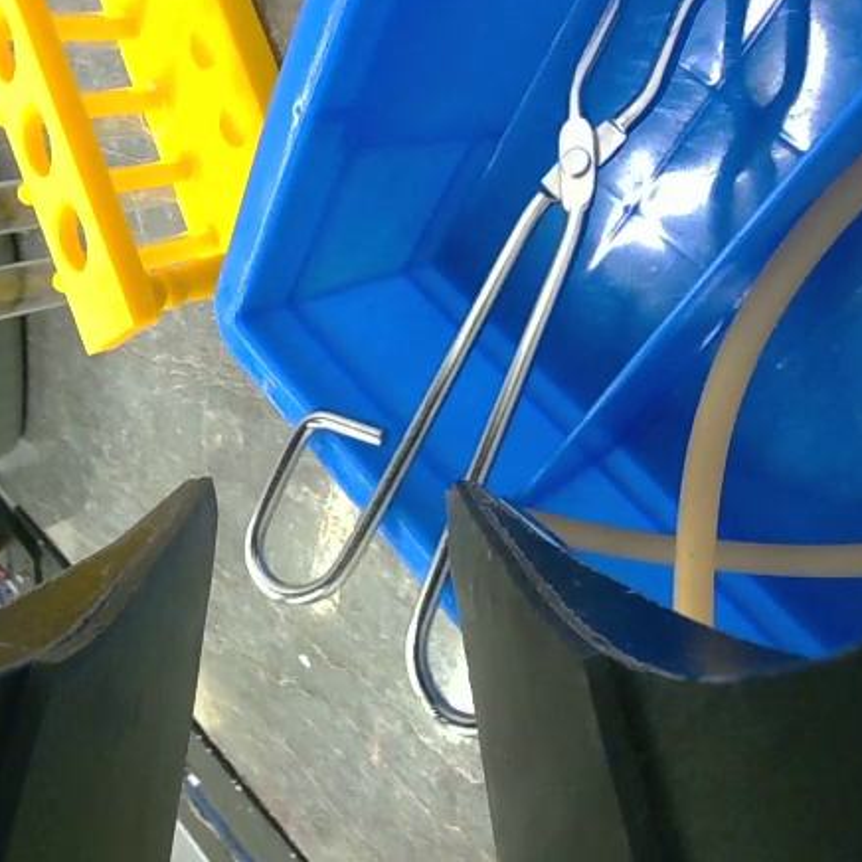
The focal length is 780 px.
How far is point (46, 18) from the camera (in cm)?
22.9
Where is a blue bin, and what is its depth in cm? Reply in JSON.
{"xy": [418, 105], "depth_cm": 18.4}
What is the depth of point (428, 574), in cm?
17.0
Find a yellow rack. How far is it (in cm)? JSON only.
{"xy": [176, 12], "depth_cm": 29.3}
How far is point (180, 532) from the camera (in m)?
0.11
